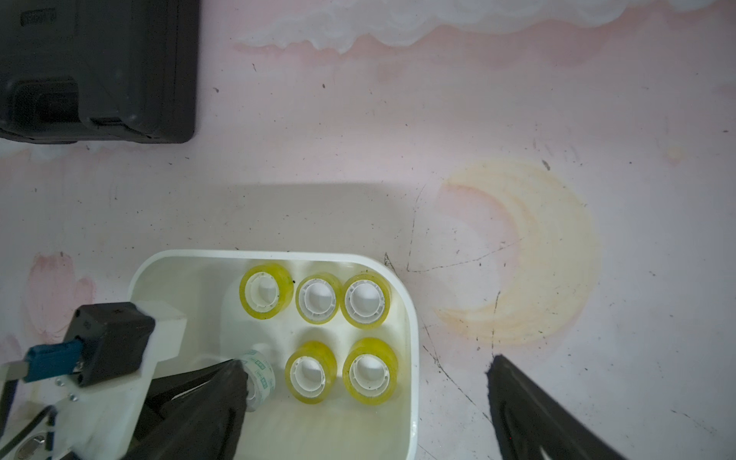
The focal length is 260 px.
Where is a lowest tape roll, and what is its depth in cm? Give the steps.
Location: (372, 365)
Opposite edges: (342, 369), (396, 372)
Apparent size = √((396 − 342)² + (372 − 369)²) = 54 px
Real size ≈ 4.8 cm
Depth = focal length × real size / apparent size = 260 × 4.8 / 54 = 23.1 cm
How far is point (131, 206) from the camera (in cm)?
30.4
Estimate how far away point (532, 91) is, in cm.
22.3
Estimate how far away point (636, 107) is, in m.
0.209
